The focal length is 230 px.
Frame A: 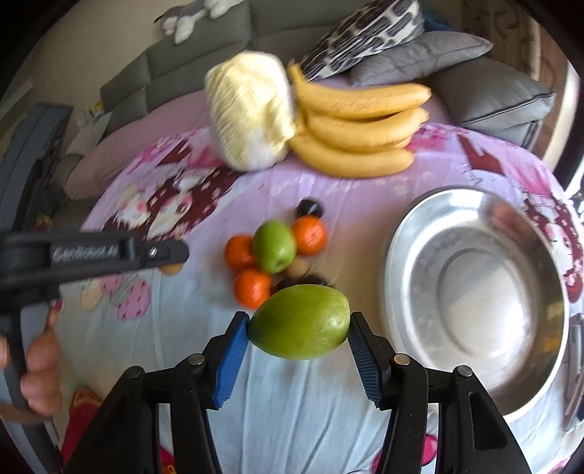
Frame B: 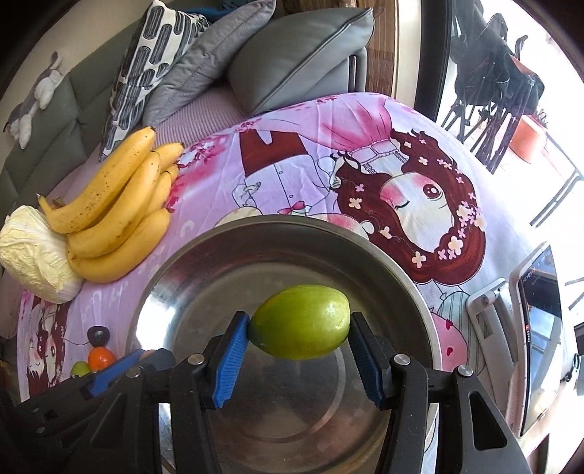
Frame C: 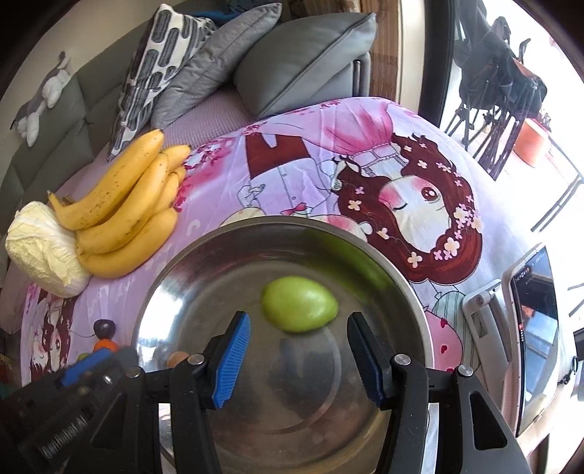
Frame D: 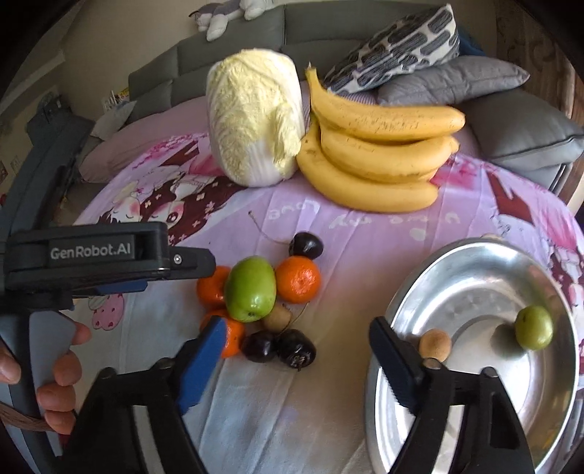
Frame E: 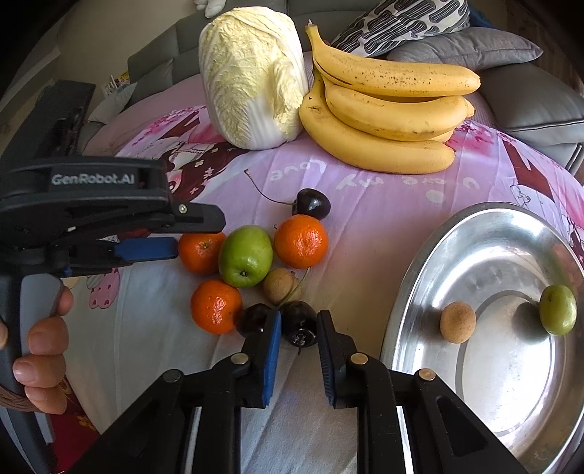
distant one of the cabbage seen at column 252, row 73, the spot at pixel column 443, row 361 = The cabbage seen at column 252, row 73
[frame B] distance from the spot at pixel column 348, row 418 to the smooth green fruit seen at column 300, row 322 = 9.9 cm
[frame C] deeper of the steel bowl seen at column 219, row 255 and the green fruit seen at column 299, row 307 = The steel bowl
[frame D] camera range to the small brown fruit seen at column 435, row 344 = 12.4 cm
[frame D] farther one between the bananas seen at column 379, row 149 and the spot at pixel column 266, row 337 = The bananas seen at column 379, row 149
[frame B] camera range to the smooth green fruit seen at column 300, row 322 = 10.0 cm
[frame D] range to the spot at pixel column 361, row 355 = 14.7 cm
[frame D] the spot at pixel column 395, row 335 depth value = 8.7 cm
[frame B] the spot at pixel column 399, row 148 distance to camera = 22.9 cm
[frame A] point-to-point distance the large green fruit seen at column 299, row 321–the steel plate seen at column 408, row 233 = 14.5 cm
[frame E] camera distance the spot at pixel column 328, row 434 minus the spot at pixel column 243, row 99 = -6.3 cm
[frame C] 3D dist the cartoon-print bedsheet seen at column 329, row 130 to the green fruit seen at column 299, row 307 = 25.7 cm
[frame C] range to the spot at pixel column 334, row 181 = 23.3 cm
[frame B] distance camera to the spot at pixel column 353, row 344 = 10.3 cm
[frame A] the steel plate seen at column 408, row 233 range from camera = 18.9 cm
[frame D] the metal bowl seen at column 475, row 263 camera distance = 15.3 cm
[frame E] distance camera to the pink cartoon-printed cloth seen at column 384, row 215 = 16.9 cm
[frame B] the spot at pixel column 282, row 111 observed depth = 31.4 cm
